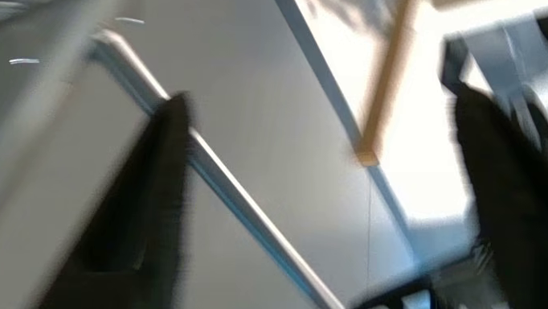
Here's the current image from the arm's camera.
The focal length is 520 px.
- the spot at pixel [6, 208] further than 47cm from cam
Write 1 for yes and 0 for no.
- 0
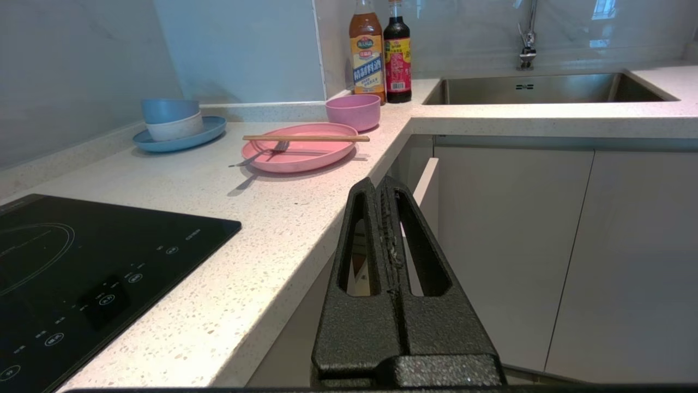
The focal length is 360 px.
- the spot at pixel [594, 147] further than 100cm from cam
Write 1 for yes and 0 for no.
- 0
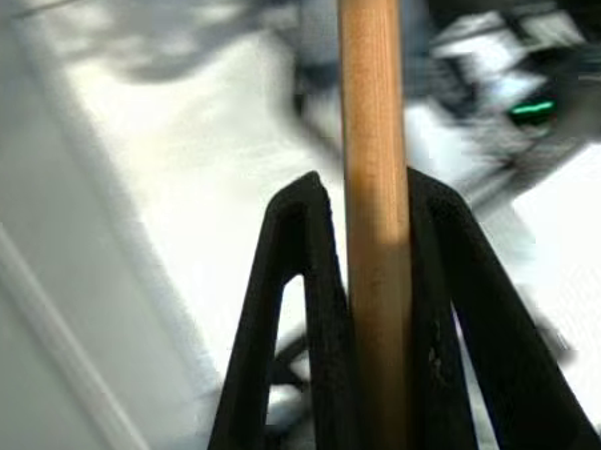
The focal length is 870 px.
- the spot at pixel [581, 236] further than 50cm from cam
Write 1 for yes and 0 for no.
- 0
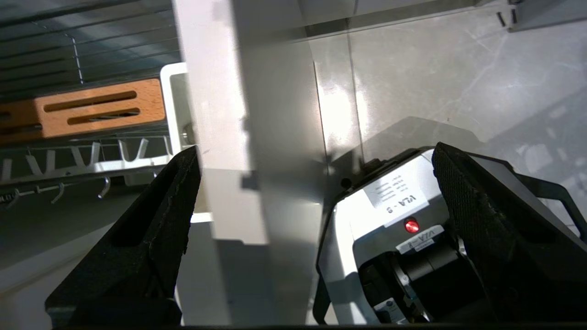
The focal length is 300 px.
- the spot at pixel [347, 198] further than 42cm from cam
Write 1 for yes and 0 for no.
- 1
